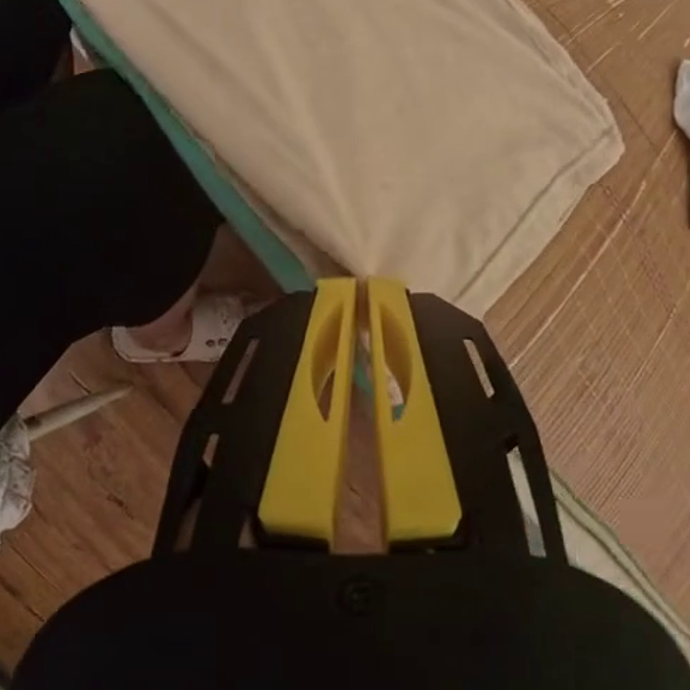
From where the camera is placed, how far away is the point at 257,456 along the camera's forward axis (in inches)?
2.86

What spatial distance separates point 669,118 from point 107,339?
109.6 centimetres

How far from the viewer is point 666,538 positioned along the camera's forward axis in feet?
1.103

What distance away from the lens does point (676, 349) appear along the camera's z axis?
32.1 cm

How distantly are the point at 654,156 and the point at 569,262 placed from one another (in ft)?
0.611

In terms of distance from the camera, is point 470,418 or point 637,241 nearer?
point 470,418

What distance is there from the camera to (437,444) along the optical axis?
0.074 metres

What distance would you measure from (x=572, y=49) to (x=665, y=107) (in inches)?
5.97

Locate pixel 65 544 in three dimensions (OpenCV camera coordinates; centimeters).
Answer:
(-75.3, 57.0, 85.0)

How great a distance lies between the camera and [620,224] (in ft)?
0.970

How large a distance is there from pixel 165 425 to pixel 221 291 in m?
0.344

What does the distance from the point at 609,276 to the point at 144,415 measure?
92.6 cm

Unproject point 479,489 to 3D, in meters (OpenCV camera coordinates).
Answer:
(0.024, 0.026, 0.066)

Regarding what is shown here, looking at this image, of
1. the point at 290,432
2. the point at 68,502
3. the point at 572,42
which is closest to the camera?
the point at 290,432

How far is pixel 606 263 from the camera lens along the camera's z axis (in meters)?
0.295

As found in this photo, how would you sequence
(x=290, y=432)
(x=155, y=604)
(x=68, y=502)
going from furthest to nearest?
(x=68, y=502)
(x=290, y=432)
(x=155, y=604)

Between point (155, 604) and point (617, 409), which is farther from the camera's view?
point (617, 409)

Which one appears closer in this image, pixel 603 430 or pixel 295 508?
pixel 295 508

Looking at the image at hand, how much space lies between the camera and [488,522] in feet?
0.203

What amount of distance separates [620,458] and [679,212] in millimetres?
266

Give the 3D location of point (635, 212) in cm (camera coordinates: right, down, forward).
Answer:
(28.1, -11.7, 29.9)

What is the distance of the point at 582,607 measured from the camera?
45 mm

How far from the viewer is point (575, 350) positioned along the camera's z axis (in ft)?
0.968
